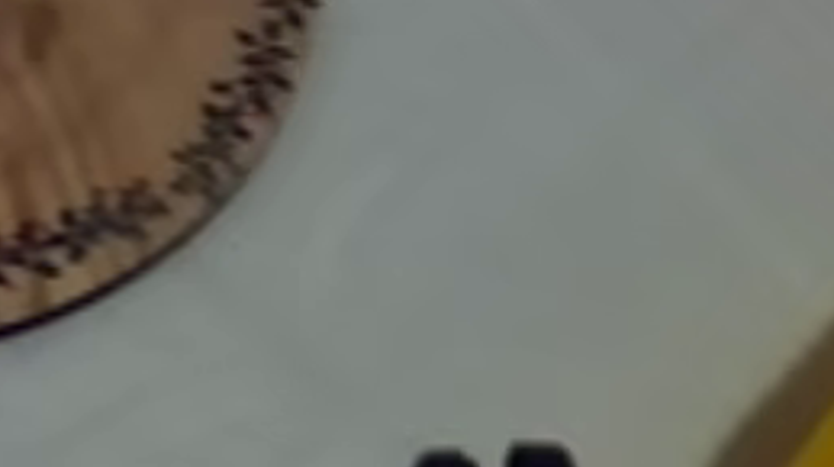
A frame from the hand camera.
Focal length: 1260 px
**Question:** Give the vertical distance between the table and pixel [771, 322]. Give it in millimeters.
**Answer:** Its height is 0 millimeters.

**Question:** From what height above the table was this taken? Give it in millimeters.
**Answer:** It's 352 millimeters up.

